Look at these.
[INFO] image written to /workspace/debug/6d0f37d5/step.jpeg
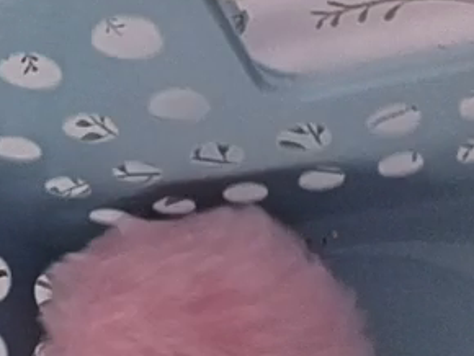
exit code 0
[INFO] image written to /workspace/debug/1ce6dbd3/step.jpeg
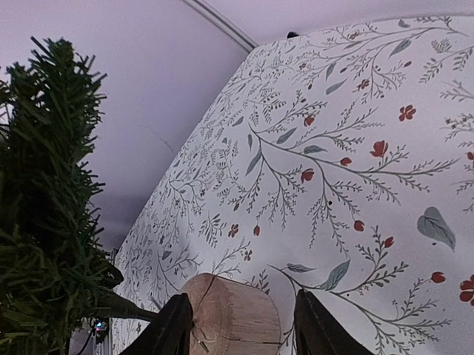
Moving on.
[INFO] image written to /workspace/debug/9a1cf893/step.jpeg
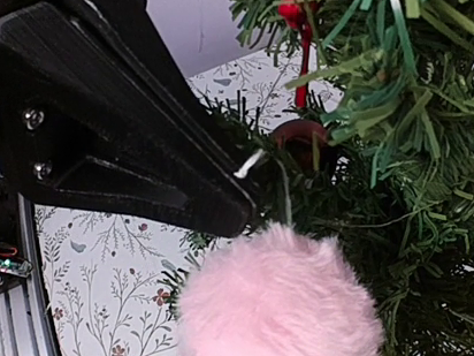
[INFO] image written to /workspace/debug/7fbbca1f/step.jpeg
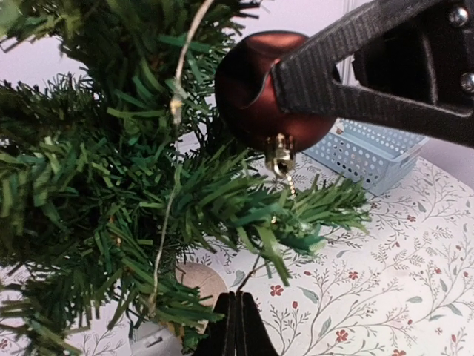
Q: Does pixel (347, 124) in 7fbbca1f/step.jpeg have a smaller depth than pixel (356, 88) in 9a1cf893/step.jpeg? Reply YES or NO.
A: NO.
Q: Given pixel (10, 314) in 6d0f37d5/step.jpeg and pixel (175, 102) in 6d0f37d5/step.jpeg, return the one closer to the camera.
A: Pixel (175, 102) in 6d0f37d5/step.jpeg.
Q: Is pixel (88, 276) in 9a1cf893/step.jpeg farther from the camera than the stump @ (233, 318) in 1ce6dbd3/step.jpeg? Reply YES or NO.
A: YES.
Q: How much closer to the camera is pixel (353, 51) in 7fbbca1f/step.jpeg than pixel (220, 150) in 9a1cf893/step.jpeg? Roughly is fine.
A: 3 cm.
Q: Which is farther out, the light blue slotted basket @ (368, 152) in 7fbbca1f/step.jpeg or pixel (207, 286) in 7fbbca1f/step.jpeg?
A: The light blue slotted basket @ (368, 152) in 7fbbca1f/step.jpeg.
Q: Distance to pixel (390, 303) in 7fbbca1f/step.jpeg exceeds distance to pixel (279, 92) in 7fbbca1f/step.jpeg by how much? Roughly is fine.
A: 17 cm.
